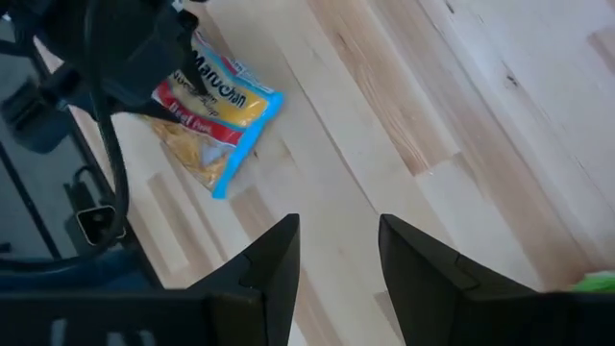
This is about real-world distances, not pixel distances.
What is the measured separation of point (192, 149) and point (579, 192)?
33.5cm

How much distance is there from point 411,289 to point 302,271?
0.816ft

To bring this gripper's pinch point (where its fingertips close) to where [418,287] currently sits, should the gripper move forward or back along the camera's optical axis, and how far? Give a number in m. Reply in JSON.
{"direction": "back", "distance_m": 0.035}

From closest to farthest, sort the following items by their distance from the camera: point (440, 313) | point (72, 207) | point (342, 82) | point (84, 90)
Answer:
point (440, 313), point (84, 90), point (342, 82), point (72, 207)

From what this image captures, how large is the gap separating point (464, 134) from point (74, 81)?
290mm

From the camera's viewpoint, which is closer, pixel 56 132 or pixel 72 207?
pixel 56 132

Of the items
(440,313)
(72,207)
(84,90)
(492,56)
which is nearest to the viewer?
(440,313)

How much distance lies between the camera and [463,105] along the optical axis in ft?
0.829

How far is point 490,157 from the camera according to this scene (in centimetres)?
25.0

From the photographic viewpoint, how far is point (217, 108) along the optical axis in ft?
0.978

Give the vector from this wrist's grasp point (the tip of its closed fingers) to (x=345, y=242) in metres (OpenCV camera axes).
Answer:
(0.021, 0.046, 0.188)

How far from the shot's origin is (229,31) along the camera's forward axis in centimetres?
31.4

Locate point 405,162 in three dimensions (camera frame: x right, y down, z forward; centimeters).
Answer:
(8.1, -1.1, 27.2)

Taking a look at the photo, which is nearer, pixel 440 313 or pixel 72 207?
pixel 440 313

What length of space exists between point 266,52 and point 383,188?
0.173m

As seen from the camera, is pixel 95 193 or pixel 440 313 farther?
pixel 95 193

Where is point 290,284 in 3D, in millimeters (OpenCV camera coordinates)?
(-6, 31, 88)

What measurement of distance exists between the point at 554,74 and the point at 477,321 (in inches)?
10.05

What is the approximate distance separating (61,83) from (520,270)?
36.6cm

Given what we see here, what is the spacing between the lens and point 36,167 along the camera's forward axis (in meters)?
0.387

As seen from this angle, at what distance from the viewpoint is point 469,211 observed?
25.9 centimetres

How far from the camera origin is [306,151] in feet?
0.986

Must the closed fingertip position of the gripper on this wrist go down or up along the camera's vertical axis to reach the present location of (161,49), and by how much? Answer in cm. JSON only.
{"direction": "up", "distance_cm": 9.3}

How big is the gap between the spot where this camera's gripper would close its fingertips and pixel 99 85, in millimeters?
177

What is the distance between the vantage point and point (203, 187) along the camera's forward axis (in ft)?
1.124

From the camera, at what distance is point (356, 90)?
0.279 m

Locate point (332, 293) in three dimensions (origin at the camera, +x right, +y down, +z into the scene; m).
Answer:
(0.020, 0.117, 0.306)
